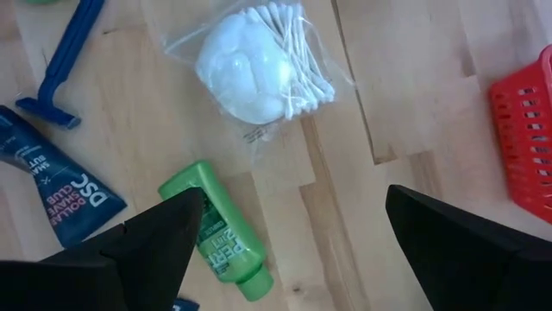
left or right: which way does the green tube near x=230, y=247 go to reach the red basket near x=520, y=94?

right

Which vertical direction in the image is the red basket near x=520, y=94 from the green tube? Answer up or down.

up

